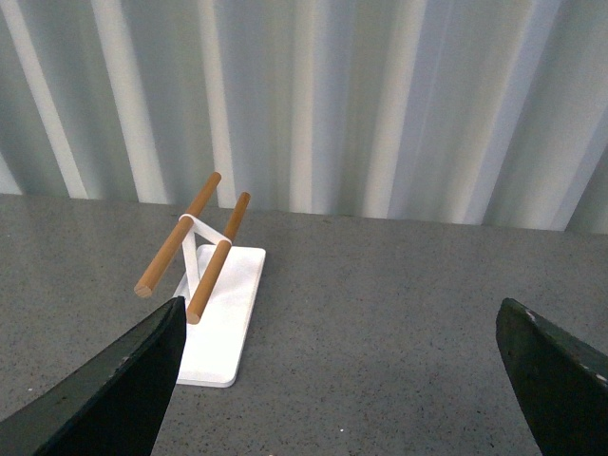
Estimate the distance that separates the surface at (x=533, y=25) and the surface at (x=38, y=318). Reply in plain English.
It's about 30.2 inches.
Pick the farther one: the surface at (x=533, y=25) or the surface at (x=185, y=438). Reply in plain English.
Farther: the surface at (x=533, y=25)
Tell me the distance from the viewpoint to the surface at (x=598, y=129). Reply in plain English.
Its depth is about 23.1 inches.
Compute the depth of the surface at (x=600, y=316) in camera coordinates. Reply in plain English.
Somewhere near 20.0 inches.
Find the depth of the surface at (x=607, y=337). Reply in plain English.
Looks like 18.8 inches.
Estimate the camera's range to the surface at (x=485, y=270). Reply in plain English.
Maybe 23.3 inches.
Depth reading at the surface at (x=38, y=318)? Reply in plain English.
Approximately 18.2 inches.
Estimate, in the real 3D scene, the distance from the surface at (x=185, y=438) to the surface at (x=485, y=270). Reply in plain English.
My estimate is 19.0 inches.
